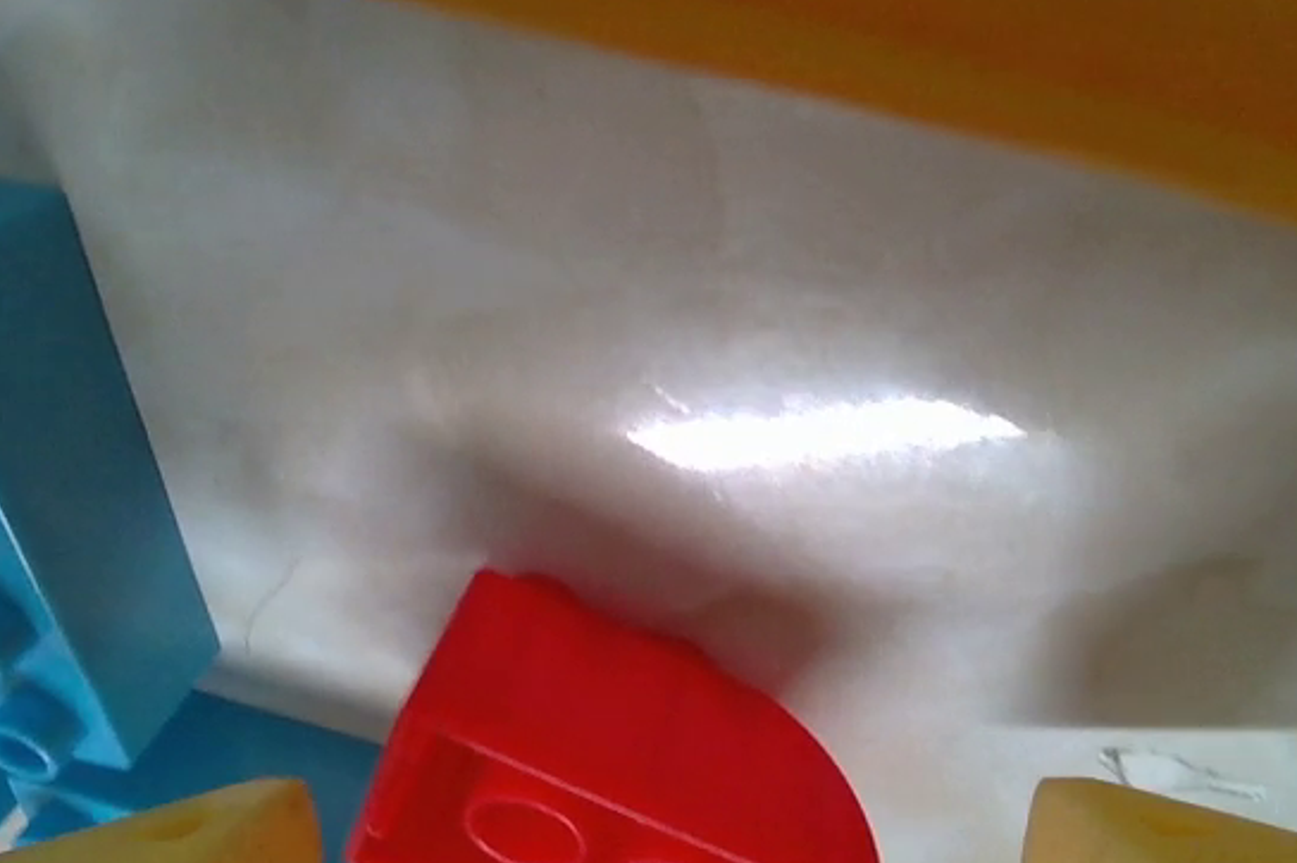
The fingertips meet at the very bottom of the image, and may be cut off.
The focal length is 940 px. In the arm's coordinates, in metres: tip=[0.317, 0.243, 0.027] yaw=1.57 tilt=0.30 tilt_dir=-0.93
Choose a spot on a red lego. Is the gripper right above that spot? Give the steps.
Red lego: pixel (587, 792)
Going straight down, the gripper lands at: (671, 824)
Offset right in the image ~ -0.007 m
Offset up in the image ~ 0.011 m
Image right, in the arm's axes = (cos(yaw), sin(yaw)) = (cos(1.57), sin(1.57)) = (0.001, 1.000)
Image up, in the arm's axes = (-sin(yaw), cos(yaw)) = (-1.000, 0.001)
Move = offset right * image right + offset up * image up = -0.007 * (0.001, 1.000) + 0.011 * (-1.000, 0.001) = (-0.011, -0.007) m
Goal = tip + move = (0.317, 0.243) + (-0.011, -0.007) = (0.306, 0.236) m
Distance to move = sqrt((-0.011)**2 + (-0.007)**2) = 0.013 m
Lined up (within 0.02 m)? 0.013 < 0.02, so yes
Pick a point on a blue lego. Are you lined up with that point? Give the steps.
Blue lego: pixel (58, 632)
Going straight down, the gripper lands at: (671, 824)
Offset right in the image ~ -0.064 m
Offset up in the image ~ 0.015 m
Image right, in the arm's axes = (cos(yaw), sin(yaw)) = (cos(1.57), sin(1.57)) = (0.001, 1.000)
Image up, in the arm's axes = (-sin(yaw), cos(yaw)) = (-1.000, 0.001)
Move = offset right * image right + offset up * image up = -0.064 * (0.001, 1.000) + 0.015 * (-1.000, 0.001) = (-0.015, -0.064) m
Goal = tip + move = (0.317, 0.243) + (-0.015, -0.064) = (0.302, 0.179) m
Distance to move = sqrt((-0.015)**2 + (-0.064)**2) = 0.066 m
Lined up (within 0.02 m)? 0.066 >= 0.02, so no
